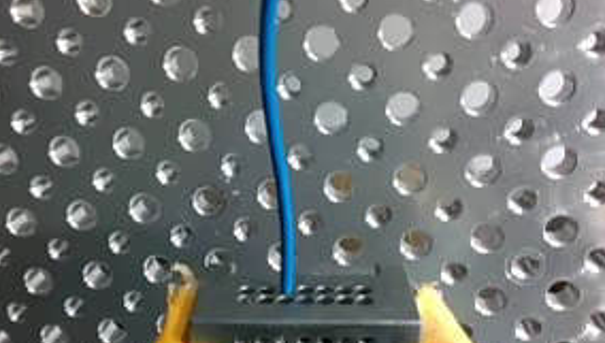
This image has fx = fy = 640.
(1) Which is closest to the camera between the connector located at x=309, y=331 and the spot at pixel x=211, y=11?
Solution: The connector located at x=309, y=331.
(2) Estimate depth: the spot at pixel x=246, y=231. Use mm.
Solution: 194 mm.
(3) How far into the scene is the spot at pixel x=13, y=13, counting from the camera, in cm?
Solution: 18.3 cm.
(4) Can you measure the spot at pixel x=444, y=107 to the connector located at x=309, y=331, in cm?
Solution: 8.9 cm.
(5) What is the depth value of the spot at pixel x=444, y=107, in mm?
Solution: 178 mm.
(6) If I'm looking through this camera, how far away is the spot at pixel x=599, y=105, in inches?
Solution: 6.9 in.
